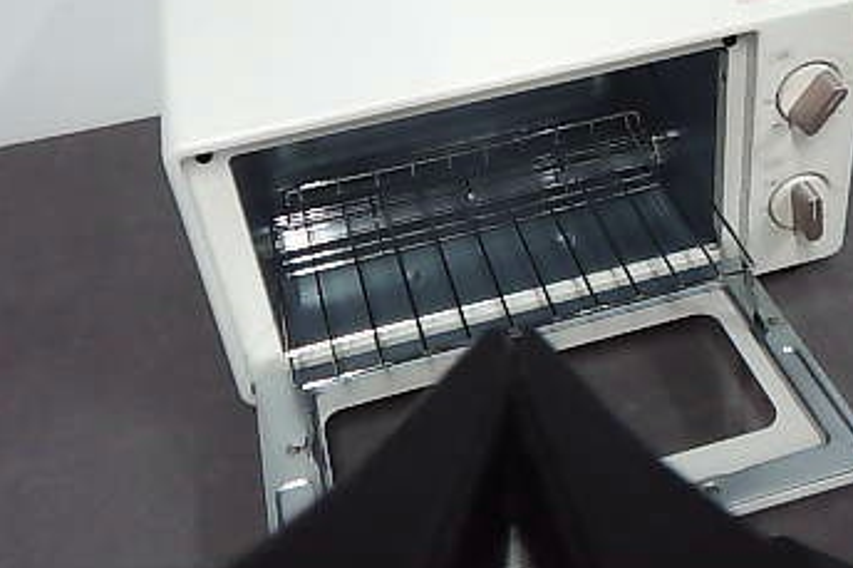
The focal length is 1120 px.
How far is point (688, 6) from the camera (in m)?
0.579
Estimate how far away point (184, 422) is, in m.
0.655
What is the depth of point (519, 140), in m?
0.767
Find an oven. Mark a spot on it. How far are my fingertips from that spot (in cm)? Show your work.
Where the fingertips would meet: at (519, 408), depth ≈ 12.3 cm
Oven: at (492, 38), depth ≈ 57.1 cm
Ahead = object depth - fingertip depth = 57.1 - 12.3 = 44.8 cm
Right of the fingertips ≈ -1.0 cm
Down from the fingertips ≈ -8.1 cm
Distance = √(ahead² + right² + down²) = √(44.8² + (-1.0)² + (-8.1)²) = 45.5 cm
